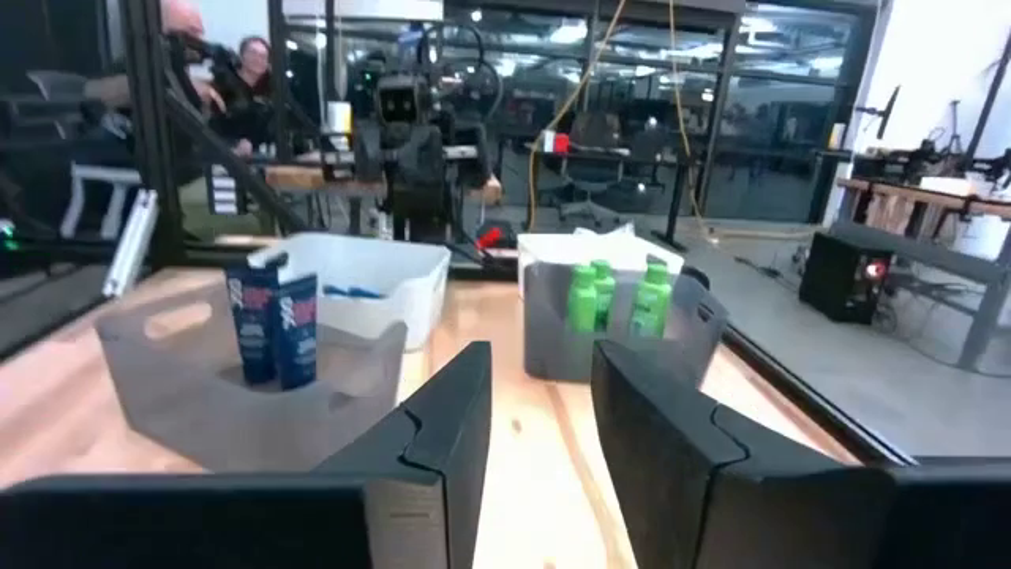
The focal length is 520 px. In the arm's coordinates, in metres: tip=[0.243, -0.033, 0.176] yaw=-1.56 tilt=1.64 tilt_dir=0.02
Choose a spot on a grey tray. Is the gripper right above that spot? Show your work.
Grey tray: pixel (244, 429)
Spot straight below the gripper: below the picture
Offset right in the picture ≈ -0.157 m
Offset up in the picture ≈ 0.167 m
Picture right, in the arm's axes = (cos(yaw), sin(yaw)) = (cos(-1.56), sin(-1.56)) = (0.011, -1.000)
Picture up, in the arm's axes = (-sin(yaw), cos(yaw)) = (1.000, 0.011)
Move = offset right × picture right + offset up × picture up = -0.157 × (0.011, -1.000) + 0.167 × (1.000, 0.011) = (0.165, 0.159) m
Goal = tip + move = (0.243, -0.033) + (0.165, 0.159) = (0.408, 0.126) m
Distance to move = √(0.165² + 0.159²) = 0.229 m
Lined up (within 0.02 m)? 0.229 ≥ 0.02, so no
